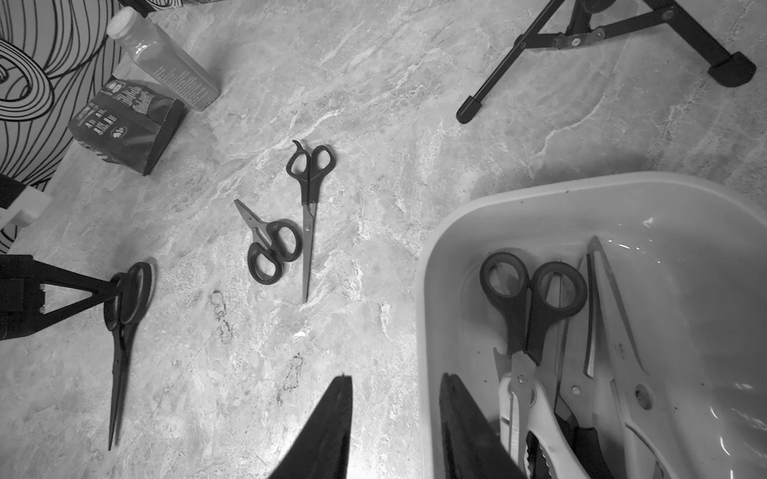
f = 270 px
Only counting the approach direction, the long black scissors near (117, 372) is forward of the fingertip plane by 12.7 cm.
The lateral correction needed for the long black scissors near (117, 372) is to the left.
